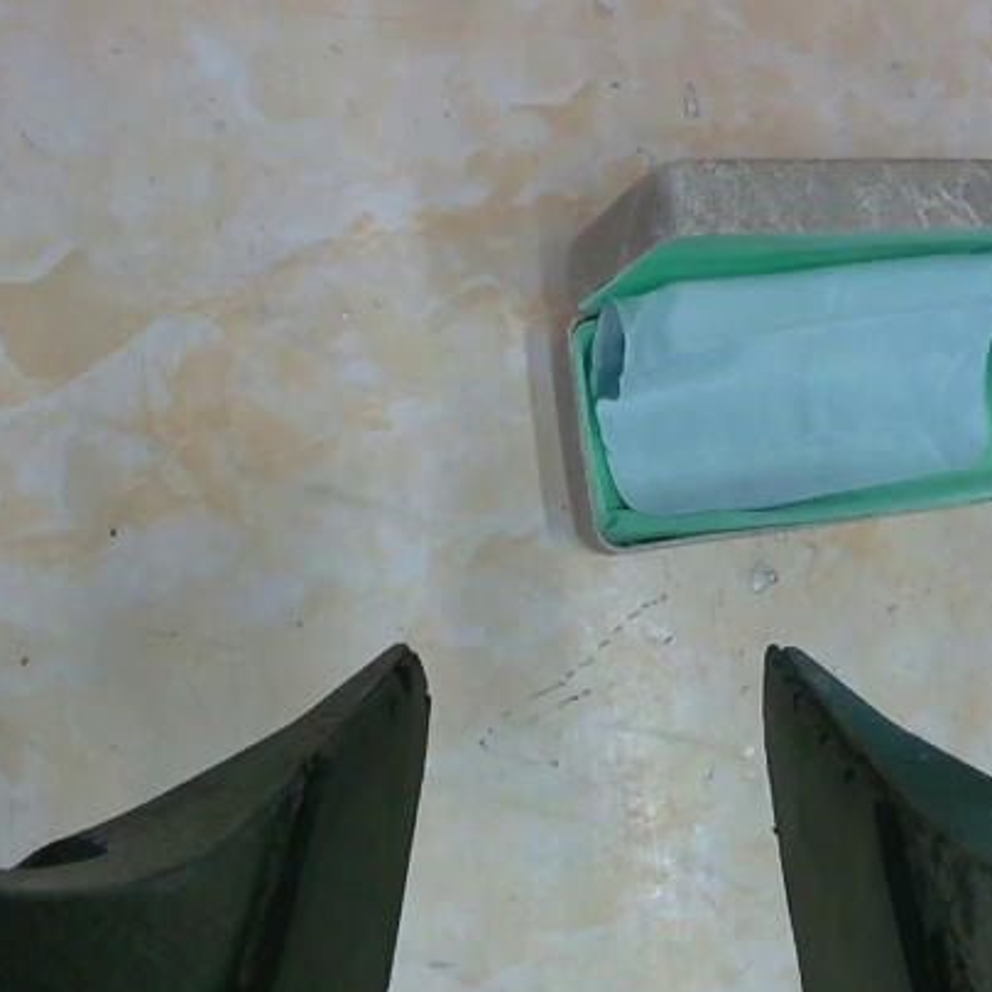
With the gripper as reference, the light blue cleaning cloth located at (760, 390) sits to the right.
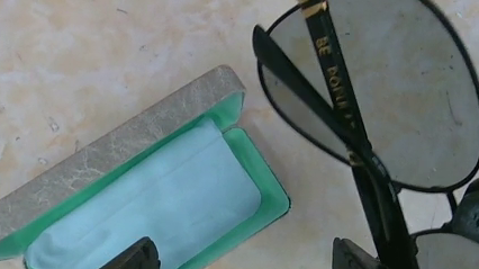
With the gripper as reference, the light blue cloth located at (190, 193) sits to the left.
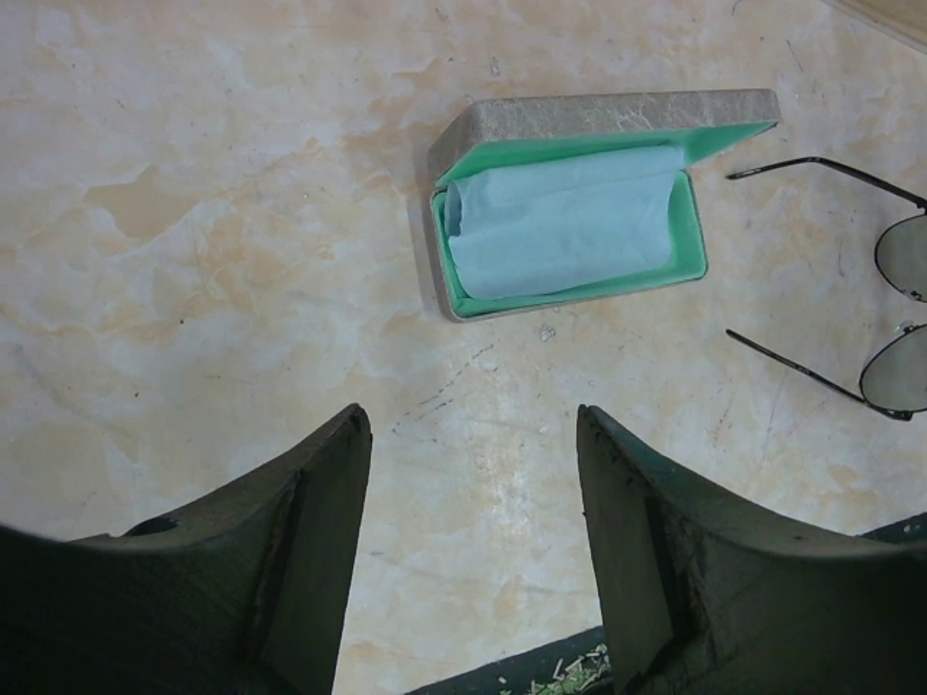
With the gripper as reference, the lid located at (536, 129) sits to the right.
